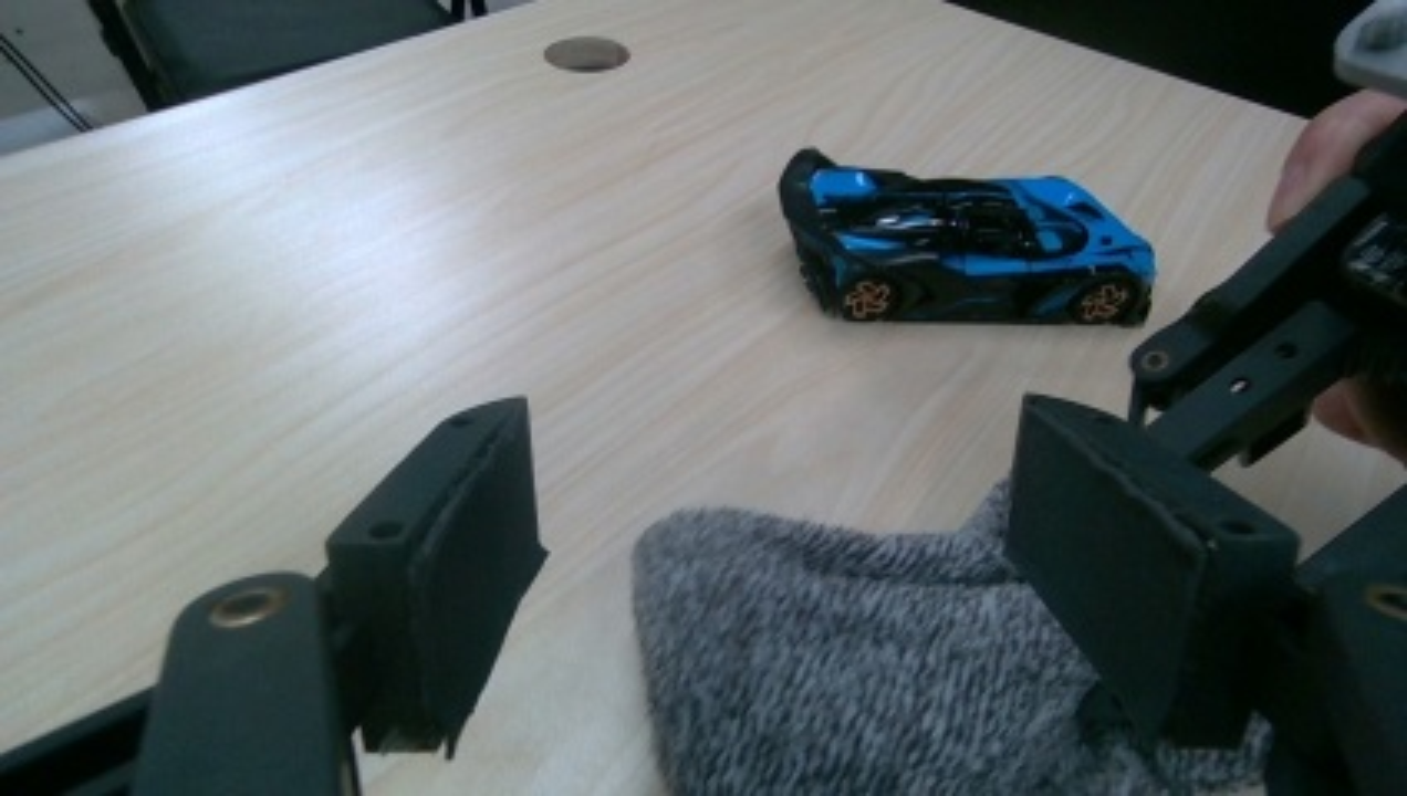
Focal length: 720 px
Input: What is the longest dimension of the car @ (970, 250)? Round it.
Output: 13 centimetres
